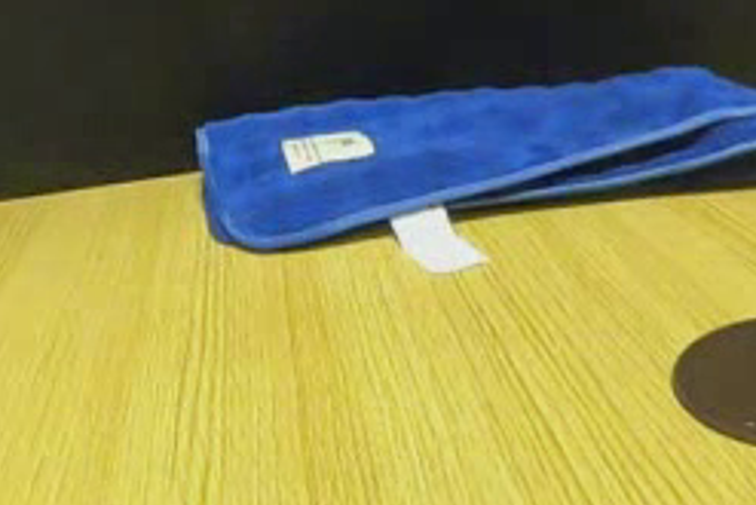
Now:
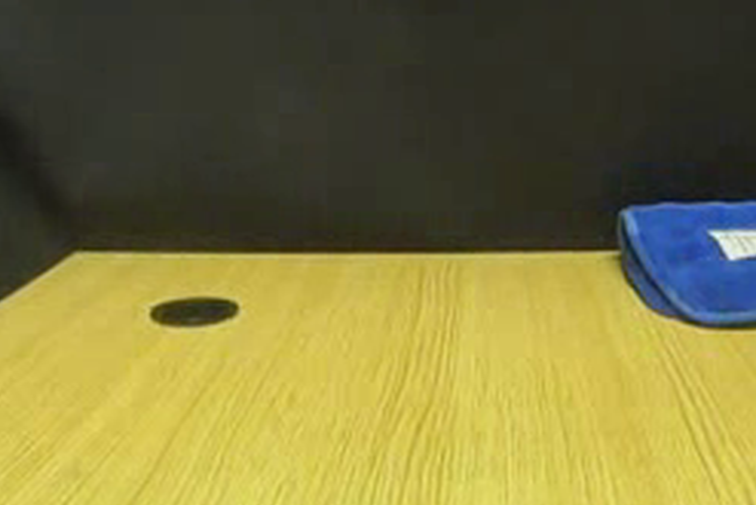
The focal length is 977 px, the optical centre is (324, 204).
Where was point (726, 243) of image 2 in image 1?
[293, 154]
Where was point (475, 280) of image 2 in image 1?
[44, 230]
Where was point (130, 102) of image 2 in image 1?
out of view
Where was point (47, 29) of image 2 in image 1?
out of view
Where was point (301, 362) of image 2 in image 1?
out of view
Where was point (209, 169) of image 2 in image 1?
out of view
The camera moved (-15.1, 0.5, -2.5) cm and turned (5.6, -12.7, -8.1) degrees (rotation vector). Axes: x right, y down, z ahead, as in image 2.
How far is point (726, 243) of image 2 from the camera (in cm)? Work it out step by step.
Match in image 1: (293, 154)
Lens distortion: too large to triangulate
Depth by eye ≈ 60.0 cm
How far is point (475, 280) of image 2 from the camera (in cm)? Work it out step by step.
Match in image 1: (44, 230)
Lens distortion: too large to triangulate
Depth by eye ≈ 65.9 cm
